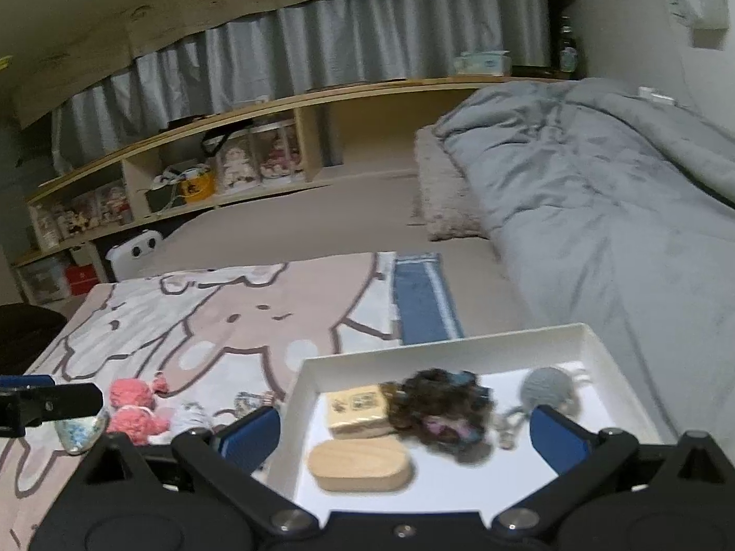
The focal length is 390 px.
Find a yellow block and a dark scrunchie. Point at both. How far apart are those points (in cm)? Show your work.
Yellow block: at (357, 410), depth: about 36.2 cm
Dark scrunchie: at (441, 412), depth: about 33.4 cm
Gap in the image plane: about 7.9 cm
Depth gap = 36.2 - 33.4 = 2.8 cm
Straight-line distance = sqrt(gap in the image plane^2 + depth gap^2) = sqrt(7.9^2 + 2.8^2) = 8.4 cm
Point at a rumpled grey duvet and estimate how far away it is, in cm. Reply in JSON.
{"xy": [660, 223], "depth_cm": 39.8}
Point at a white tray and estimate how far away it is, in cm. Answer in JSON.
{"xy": [452, 355], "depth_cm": 40.8}
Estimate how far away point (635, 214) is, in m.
0.443
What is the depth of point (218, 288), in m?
0.663
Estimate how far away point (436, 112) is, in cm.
124.3
